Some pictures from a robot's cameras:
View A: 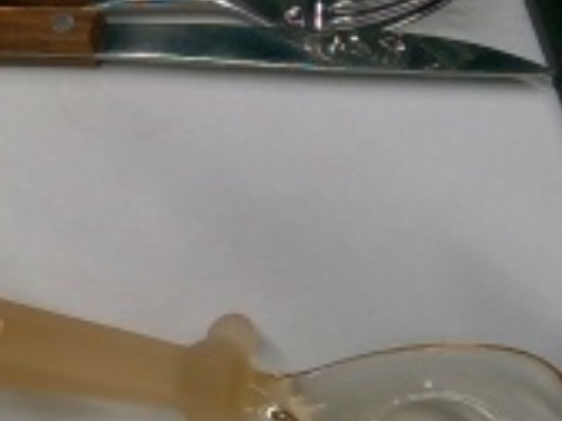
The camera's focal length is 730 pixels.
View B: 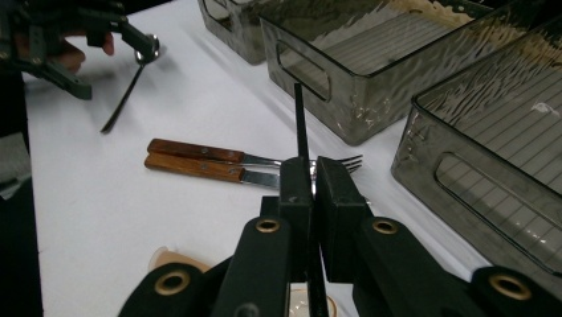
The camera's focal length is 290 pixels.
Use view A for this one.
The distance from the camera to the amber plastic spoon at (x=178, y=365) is 5 inches.
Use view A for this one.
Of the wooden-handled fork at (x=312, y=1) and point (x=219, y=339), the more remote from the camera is the wooden-handled fork at (x=312, y=1).
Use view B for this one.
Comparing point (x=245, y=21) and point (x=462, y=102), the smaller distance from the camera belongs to point (x=462, y=102).
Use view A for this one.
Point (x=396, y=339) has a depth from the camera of 6 inches.
